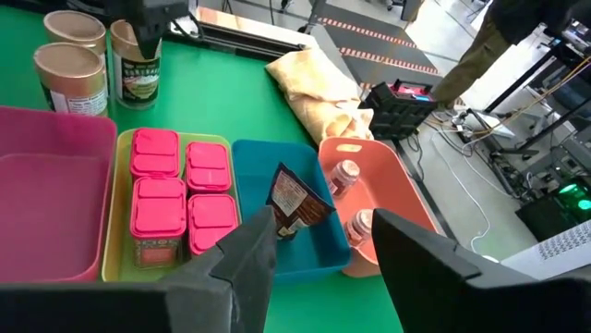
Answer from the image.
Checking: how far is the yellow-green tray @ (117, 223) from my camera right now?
Around 11.6 inches.
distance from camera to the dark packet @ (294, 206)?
Around 14.5 inches.
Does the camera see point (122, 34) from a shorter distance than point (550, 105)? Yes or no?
Yes.
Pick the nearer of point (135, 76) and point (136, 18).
Point (136, 18).
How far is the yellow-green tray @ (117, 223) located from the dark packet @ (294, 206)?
Around 7.4 inches.
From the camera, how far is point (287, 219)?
Around 14.8 inches.
